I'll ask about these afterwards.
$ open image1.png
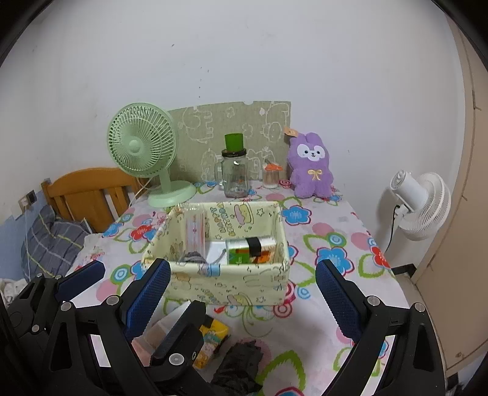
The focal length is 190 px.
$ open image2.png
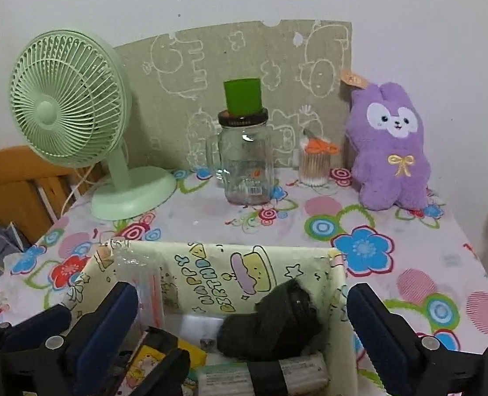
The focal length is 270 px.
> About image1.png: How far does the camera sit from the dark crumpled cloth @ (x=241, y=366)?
~6.2 inches
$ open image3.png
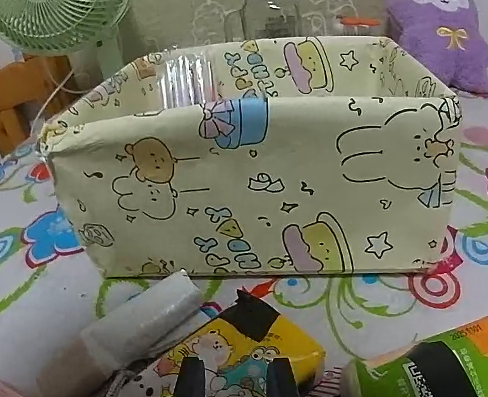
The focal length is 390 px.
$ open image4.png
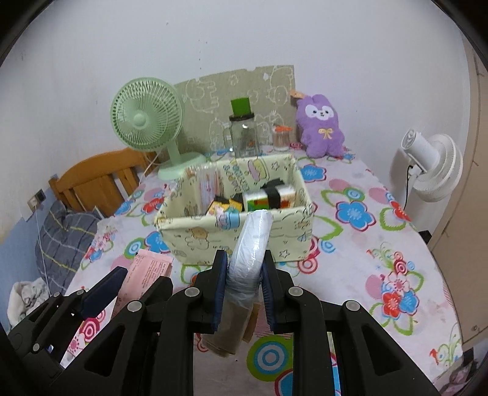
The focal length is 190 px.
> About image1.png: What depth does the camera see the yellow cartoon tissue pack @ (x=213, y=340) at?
~7.5 inches
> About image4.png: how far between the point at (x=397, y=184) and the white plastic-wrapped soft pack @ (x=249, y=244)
~36.7 inches
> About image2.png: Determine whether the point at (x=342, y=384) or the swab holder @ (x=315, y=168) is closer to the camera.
The point at (x=342, y=384)
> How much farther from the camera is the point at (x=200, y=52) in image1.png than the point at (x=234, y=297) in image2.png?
9.3 inches
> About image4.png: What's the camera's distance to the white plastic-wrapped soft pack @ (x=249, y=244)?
~4.2 inches
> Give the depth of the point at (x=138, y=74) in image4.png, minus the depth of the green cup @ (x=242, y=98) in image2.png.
5.0 inches
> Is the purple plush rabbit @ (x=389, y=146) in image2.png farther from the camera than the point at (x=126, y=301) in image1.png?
Yep
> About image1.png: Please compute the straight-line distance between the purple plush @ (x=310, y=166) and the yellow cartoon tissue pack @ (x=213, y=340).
~19.3 inches
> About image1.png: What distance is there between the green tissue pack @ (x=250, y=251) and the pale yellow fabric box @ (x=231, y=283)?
~2.2 inches
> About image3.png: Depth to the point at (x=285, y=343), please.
~5.5 inches
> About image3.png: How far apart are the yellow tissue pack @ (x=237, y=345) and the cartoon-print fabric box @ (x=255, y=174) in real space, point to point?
~2.8 inches
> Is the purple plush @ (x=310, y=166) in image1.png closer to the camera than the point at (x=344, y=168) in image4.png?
Nope
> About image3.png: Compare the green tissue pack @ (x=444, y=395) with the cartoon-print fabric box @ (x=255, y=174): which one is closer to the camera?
The green tissue pack
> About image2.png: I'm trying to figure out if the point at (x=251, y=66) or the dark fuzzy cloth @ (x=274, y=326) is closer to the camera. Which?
The dark fuzzy cloth @ (x=274, y=326)
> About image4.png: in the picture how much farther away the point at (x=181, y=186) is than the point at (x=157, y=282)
~7.2 inches
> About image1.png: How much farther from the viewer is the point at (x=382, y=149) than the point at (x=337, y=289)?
~19.1 inches
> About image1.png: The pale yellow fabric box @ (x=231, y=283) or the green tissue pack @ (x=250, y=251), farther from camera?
The green tissue pack
